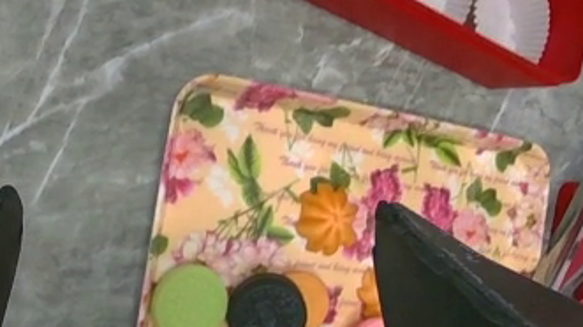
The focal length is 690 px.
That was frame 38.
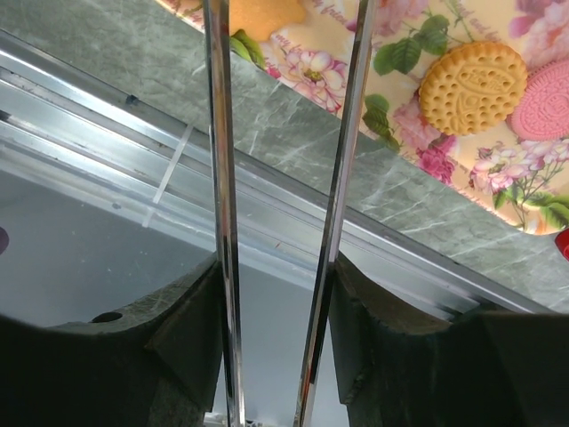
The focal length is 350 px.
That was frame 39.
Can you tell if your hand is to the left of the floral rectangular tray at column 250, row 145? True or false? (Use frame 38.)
True.
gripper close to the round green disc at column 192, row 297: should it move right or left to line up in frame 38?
Left.
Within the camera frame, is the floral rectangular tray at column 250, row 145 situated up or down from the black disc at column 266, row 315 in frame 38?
Up.
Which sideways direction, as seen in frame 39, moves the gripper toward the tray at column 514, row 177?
Right.
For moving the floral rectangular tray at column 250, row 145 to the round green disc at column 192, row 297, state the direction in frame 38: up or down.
Down.
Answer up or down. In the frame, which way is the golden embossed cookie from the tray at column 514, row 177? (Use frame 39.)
Up.
